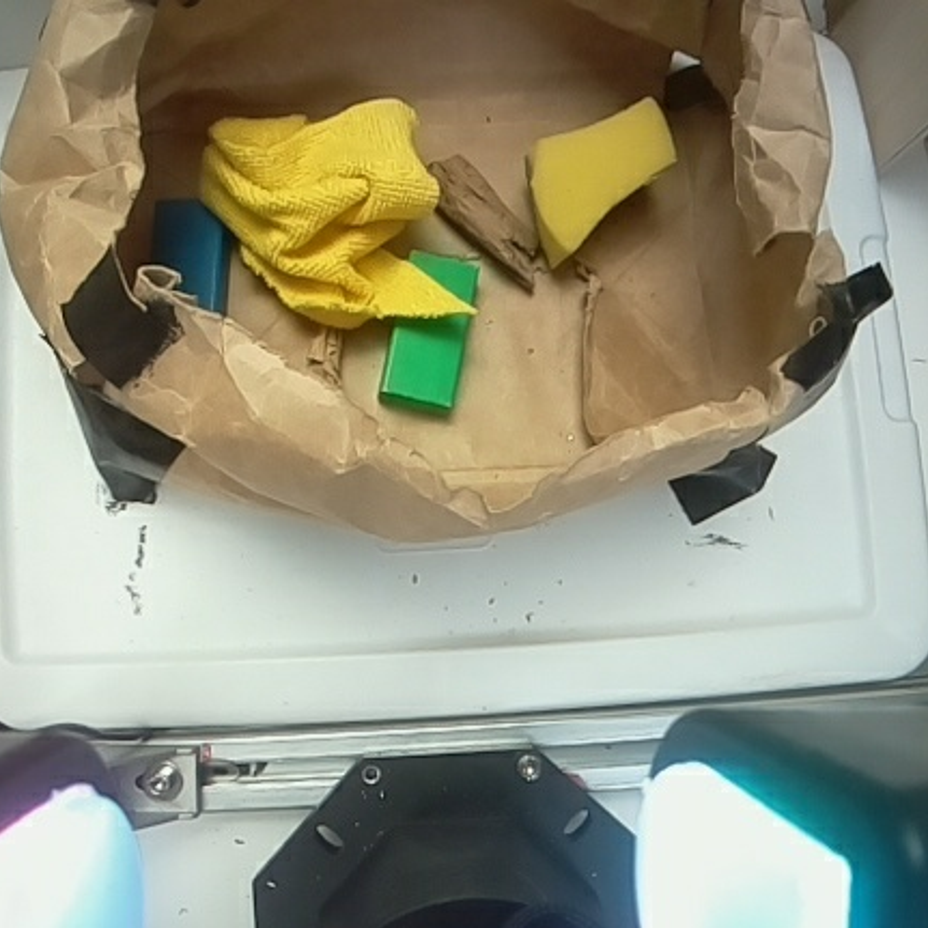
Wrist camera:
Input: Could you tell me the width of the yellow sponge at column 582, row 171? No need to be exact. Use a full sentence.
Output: The real width of the yellow sponge at column 582, row 171 is roughly 34mm.
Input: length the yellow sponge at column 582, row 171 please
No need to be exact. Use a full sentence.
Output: Taking its longest dimension, the yellow sponge at column 582, row 171 measures about 59mm.
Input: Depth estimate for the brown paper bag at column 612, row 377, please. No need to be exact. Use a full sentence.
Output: The estimated depth of the brown paper bag at column 612, row 377 from the camera is 283mm.
